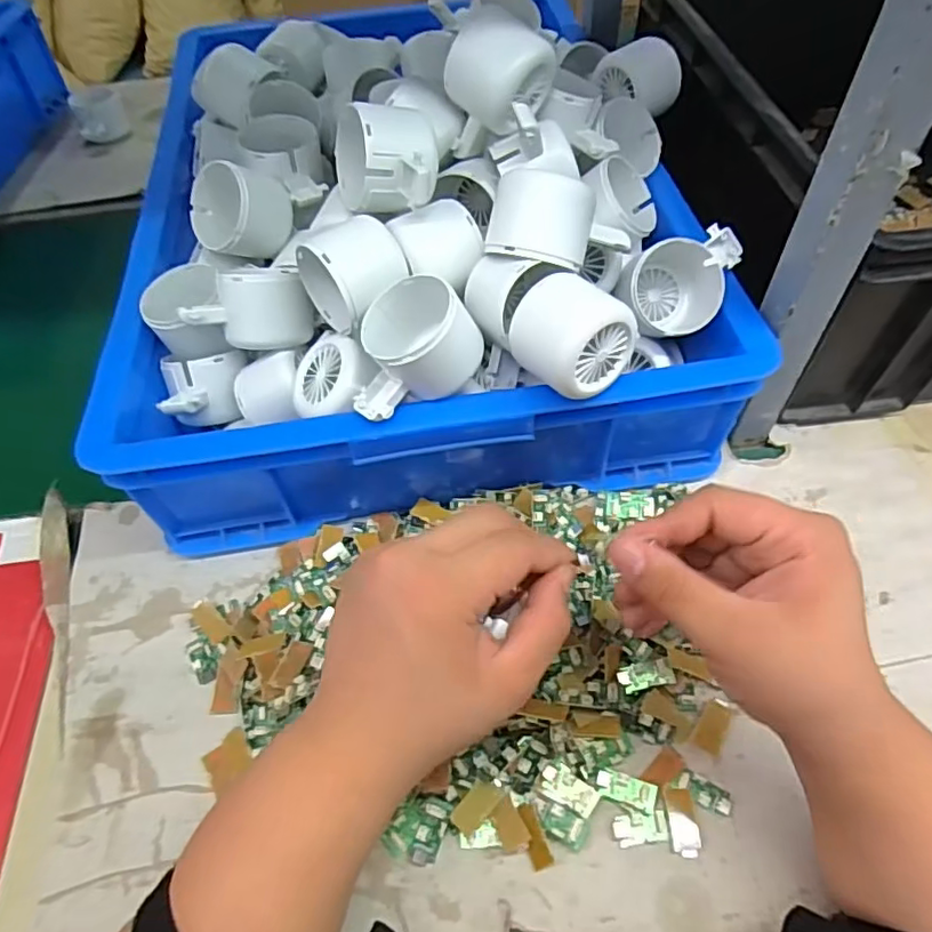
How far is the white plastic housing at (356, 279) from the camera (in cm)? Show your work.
Edge pixels: (309, 298), (398, 243)
Actual size ≈ 6.2 cm
Size in pixels = √((398 - 309)² + (298 - 243)²) = 105 px
Focal length ≈ 650 px
Distance from the camera = focal length × actual size / size in pixels = 650 × 6.2 / 105 = 38.4 cm
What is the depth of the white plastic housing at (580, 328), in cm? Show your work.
Edge pixels: (520, 301), (626, 369)
Actual size ≈ 6.9 cm
Size in pixels = √((626 - 520)² + (369 - 301)²) = 126 px
Distance from the camera = focal length × actual size / size in pixels = 650 × 6.9 / 126 = 35.6 cm
